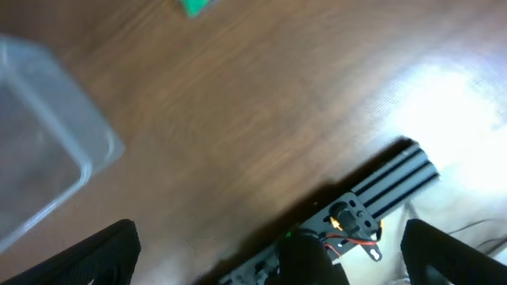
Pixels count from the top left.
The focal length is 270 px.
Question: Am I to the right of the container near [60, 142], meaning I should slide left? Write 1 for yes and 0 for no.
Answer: 1

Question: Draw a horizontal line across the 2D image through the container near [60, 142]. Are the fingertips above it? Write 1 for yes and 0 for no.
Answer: 0

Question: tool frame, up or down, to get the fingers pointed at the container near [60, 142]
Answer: down

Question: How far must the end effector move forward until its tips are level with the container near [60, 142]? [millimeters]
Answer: 249 millimetres

